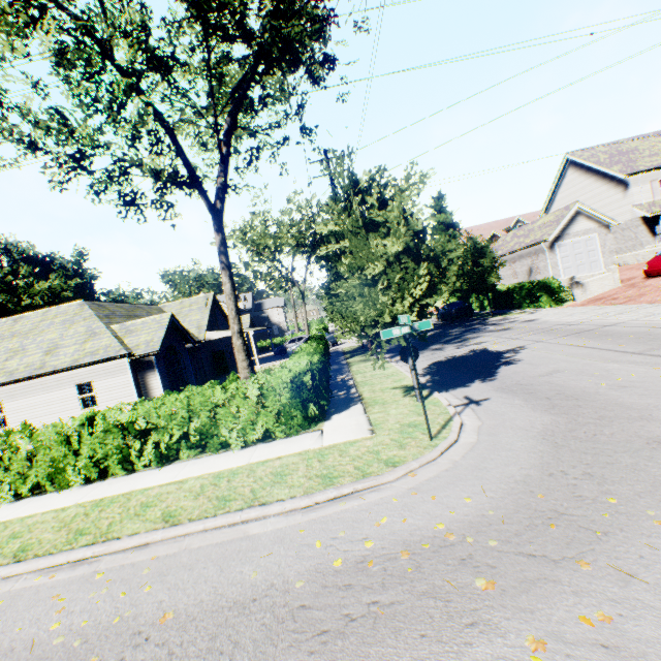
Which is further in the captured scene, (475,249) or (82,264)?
(82,264)

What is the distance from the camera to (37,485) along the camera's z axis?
9.73 meters

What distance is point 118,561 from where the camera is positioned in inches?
198

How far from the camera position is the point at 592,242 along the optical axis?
87.1 ft

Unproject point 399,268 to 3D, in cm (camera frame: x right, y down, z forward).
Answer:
(160, -145, 768)

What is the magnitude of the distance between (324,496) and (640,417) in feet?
17.9

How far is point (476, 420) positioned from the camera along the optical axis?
6988 mm

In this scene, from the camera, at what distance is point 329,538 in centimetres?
441

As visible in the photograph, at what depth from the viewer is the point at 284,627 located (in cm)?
326

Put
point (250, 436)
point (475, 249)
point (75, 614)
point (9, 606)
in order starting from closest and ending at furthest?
point (75, 614), point (9, 606), point (250, 436), point (475, 249)

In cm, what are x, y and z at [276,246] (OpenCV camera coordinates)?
(-610, -946, 3716)

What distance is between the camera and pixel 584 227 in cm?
2647

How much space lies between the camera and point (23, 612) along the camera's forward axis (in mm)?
4371

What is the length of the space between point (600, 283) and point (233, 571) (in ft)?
84.7

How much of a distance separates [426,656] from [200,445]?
8.65 meters

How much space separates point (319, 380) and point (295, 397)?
124 centimetres

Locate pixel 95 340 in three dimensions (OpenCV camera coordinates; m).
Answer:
(-13.40, 0.56, 18.84)

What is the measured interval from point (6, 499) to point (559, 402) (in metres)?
13.4

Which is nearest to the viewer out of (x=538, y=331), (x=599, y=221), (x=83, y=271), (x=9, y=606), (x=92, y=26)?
(x=9, y=606)

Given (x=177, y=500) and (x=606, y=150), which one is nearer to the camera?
(x=177, y=500)

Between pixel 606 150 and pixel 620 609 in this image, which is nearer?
pixel 620 609

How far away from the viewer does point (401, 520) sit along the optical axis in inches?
174

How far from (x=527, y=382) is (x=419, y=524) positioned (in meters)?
6.12
